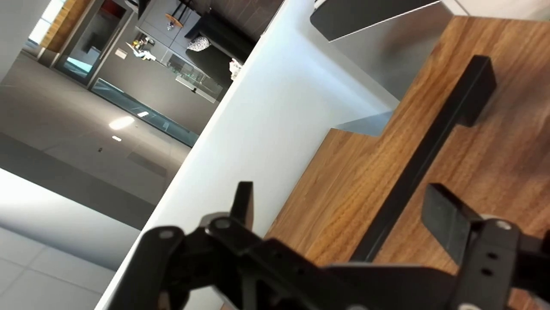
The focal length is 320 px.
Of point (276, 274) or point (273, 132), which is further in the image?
point (273, 132)

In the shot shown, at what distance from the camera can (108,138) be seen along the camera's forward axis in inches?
161.20

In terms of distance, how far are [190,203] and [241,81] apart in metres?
0.378

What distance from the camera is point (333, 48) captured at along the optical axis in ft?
3.080

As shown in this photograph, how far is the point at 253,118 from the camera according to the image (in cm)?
91.0

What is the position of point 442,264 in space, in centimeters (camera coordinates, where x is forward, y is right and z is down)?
(44.7, 23.4, 15.3)

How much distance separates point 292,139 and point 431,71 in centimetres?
41.3

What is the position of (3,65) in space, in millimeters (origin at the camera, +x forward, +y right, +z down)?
(2805, -2430, -807)

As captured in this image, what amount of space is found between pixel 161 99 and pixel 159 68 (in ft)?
1.912

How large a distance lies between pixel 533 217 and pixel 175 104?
625.7cm

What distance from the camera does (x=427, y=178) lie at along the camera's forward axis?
54.6cm

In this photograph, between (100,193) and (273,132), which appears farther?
(100,193)

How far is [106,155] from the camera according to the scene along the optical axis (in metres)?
3.501

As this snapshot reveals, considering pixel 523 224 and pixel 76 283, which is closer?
pixel 523 224

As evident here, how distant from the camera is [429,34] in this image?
2.155 feet

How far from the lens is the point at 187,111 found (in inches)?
242.64

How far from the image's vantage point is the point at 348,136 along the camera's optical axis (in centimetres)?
84.6
